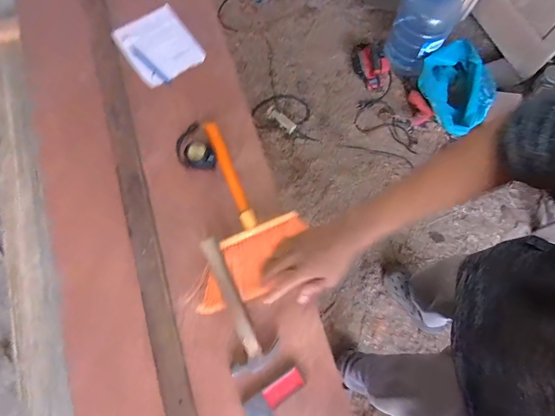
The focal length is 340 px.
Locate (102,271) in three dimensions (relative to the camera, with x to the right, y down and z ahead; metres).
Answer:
(-0.350, 0.125, 0.707)

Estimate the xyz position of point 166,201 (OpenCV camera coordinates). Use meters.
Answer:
(-0.235, -0.015, 0.739)

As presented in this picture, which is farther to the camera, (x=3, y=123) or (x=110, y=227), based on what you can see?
(x=3, y=123)

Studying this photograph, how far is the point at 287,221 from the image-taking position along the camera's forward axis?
0.70 meters

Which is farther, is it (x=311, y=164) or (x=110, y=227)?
(x=311, y=164)

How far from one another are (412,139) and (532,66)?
2.323ft

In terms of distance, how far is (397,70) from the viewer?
1.75m

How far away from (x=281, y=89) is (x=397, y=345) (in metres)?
1.32

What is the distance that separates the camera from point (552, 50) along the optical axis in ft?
4.85

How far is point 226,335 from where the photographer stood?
68.9 centimetres

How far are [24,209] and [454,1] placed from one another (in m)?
1.79

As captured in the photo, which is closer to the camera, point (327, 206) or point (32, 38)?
point (32, 38)

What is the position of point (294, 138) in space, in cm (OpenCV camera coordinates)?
(8.7, -34.5, 166.7)

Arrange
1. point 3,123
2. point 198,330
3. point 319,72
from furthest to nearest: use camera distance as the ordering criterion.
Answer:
point 319,72 > point 3,123 > point 198,330

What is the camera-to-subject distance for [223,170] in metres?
0.74

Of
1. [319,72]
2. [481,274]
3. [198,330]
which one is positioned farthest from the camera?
[319,72]

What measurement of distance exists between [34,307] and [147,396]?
0.30m

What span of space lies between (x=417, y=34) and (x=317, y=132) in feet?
2.07

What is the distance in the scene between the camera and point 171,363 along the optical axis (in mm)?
661

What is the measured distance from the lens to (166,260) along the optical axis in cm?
70.6

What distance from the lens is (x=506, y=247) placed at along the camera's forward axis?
2.005 feet

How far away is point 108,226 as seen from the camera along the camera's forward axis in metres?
0.74

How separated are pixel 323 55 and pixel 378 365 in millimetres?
1583
